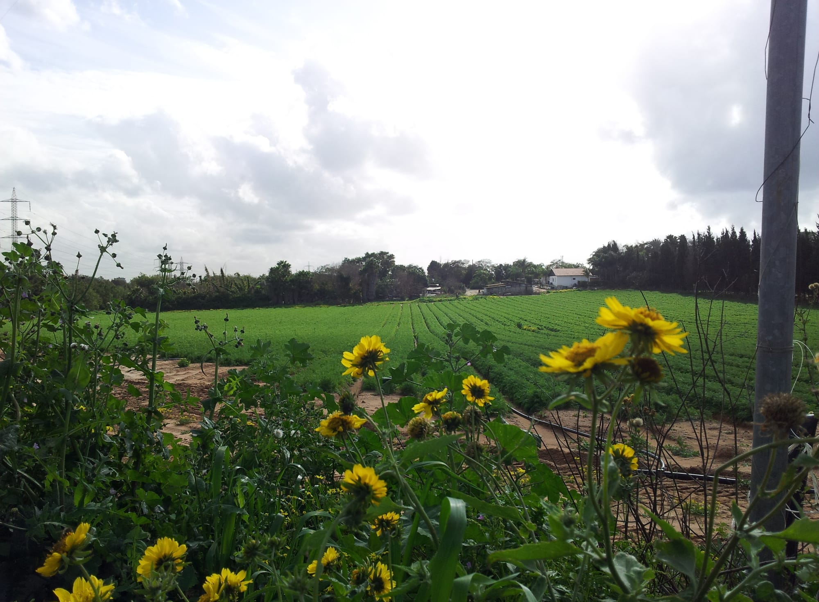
Seen from the camera, the yellow flower near (643,326) lies at a depth of 310 millimeters.
At full length, the yellow flower near (643,326) measures close to 54 millimeters.
From the lens, the green leaf near (535,552) is about 317 millimeters away.
Judging from the image, the yellow wildflower cluster near (615,342) is about 84 millimeters long.
